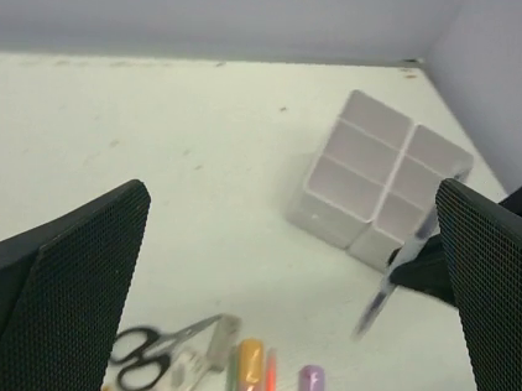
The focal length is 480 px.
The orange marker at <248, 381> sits 15.4 in from the gripper's fingertips.
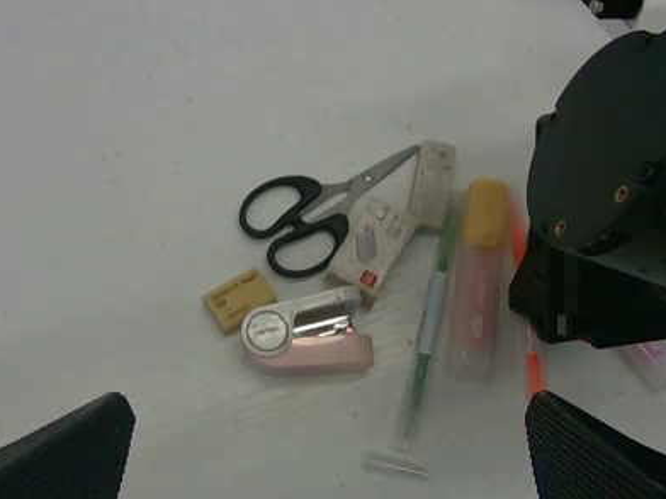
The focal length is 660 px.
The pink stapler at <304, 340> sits 7.2 in from the gripper's fingertips.
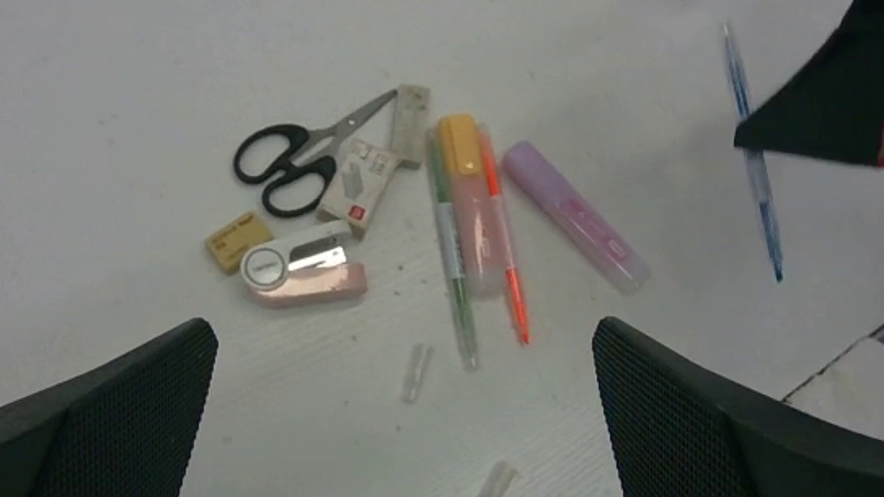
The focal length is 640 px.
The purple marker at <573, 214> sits 10.7 in from the gripper's fingertips.
